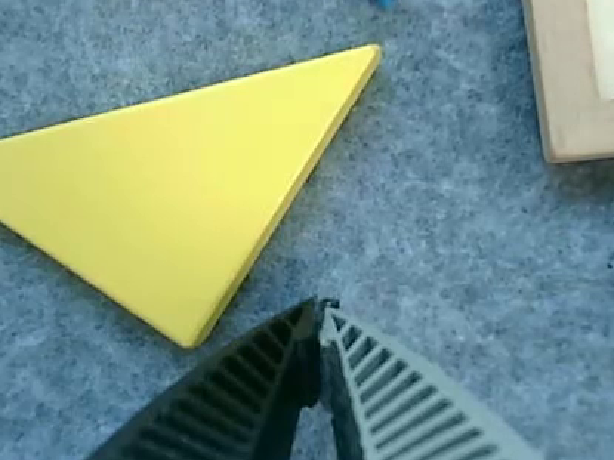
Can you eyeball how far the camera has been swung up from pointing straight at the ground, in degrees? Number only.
9
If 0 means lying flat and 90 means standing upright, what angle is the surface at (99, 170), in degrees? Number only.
5
